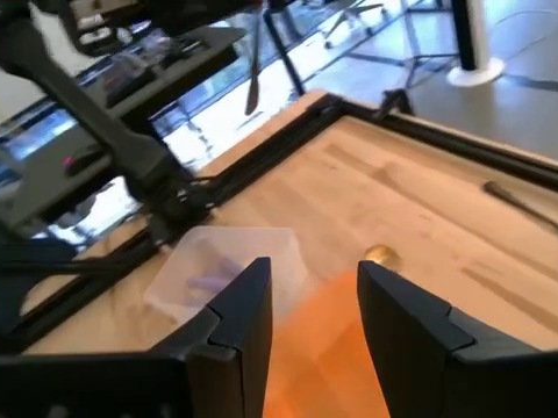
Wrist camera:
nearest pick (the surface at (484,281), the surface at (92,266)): the surface at (484,281)
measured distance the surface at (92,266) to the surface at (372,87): 2.34 metres
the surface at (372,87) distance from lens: 2.56 metres
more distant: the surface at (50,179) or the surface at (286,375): the surface at (50,179)
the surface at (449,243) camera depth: 0.42 metres
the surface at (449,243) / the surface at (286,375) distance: 0.23 metres
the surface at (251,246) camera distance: 0.52 metres
